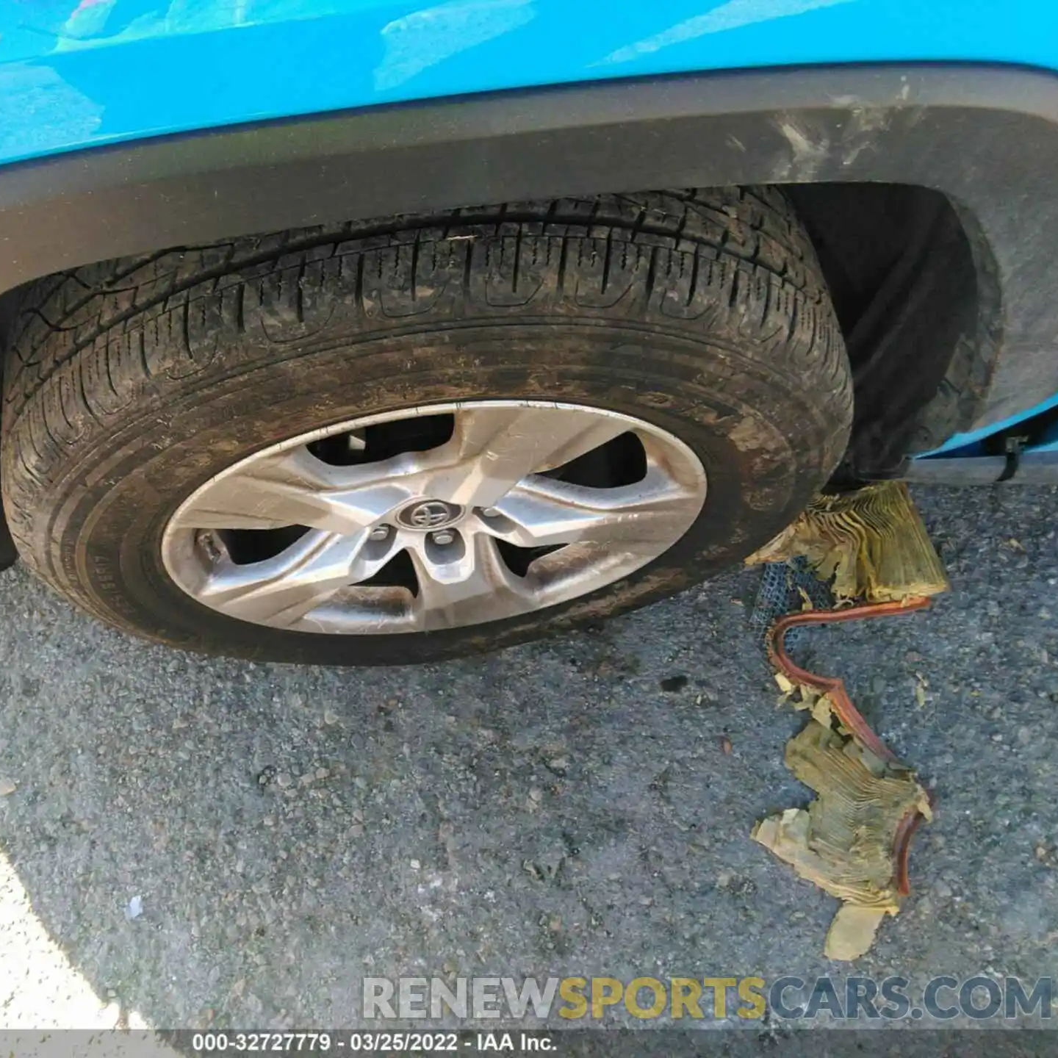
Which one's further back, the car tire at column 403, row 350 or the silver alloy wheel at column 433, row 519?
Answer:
The silver alloy wheel.
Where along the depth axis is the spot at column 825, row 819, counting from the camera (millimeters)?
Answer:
1262 mm.
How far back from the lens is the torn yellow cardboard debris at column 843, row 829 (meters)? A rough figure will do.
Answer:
1.25 m.
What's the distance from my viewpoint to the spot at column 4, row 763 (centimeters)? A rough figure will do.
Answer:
140 cm.
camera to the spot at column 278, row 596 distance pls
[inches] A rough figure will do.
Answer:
47 in.
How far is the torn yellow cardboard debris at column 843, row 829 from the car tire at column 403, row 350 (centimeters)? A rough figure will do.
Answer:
73 cm.
